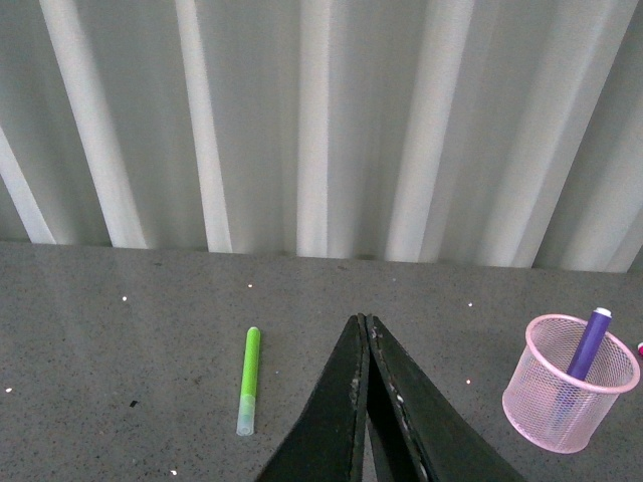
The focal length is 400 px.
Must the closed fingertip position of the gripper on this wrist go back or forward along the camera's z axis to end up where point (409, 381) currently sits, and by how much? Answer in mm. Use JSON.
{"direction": "back", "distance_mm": 28}

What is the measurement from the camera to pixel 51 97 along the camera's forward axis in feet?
1.850

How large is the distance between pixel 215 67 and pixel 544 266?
606 millimetres

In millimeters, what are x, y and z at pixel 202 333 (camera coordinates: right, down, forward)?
(-146, 107, 491)

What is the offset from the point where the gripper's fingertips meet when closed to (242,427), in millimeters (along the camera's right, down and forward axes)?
(-83, 149, 275)

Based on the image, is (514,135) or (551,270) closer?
(514,135)

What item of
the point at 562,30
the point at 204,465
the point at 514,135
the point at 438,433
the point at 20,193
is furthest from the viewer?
the point at 20,193

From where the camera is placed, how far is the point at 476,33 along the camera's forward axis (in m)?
0.464

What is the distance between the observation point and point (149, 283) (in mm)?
576

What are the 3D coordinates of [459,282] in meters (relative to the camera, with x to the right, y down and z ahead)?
(0.209, 0.054, 0.606)

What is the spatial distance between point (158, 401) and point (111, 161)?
34.5 centimetres

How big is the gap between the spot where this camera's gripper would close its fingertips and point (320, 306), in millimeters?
446

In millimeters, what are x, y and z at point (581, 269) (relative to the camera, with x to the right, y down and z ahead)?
(430, 38, 657)

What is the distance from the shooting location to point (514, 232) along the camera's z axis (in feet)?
2.024

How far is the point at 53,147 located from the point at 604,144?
0.805 meters

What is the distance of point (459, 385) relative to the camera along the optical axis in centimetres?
44.0

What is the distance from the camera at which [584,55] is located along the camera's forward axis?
468 millimetres

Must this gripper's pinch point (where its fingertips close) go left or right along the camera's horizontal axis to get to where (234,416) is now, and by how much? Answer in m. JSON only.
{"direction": "left", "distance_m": 0.094}

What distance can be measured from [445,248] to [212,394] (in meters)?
0.436

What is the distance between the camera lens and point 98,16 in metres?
0.473

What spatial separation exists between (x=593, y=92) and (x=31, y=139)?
2.492 ft

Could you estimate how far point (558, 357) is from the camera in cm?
40.2

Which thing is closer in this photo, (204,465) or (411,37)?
(204,465)

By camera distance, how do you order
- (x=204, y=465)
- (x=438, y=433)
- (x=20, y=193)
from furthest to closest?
(x=20, y=193)
(x=204, y=465)
(x=438, y=433)

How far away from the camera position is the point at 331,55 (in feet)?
1.565

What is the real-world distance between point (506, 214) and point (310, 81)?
35.4cm
